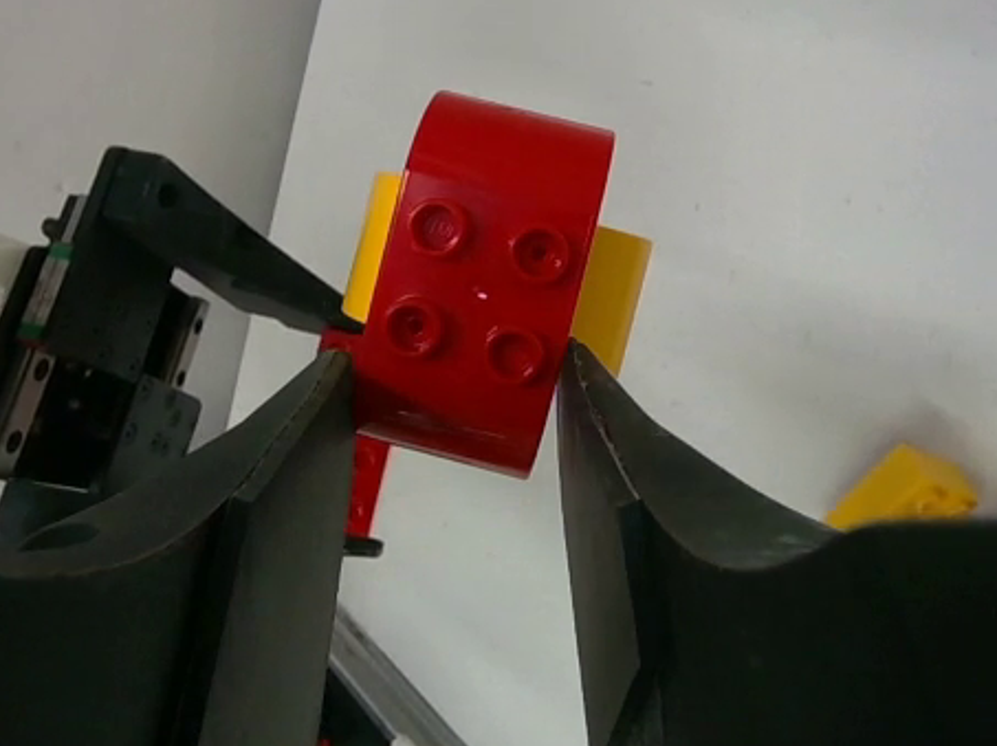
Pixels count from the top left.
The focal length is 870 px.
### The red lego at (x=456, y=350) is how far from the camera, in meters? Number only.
0.136

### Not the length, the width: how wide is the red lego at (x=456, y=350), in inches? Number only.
1.2

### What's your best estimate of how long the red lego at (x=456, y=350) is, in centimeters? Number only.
5.7

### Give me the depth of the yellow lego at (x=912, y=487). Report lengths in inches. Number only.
13.0

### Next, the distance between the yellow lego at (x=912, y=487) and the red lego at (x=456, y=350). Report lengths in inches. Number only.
10.5

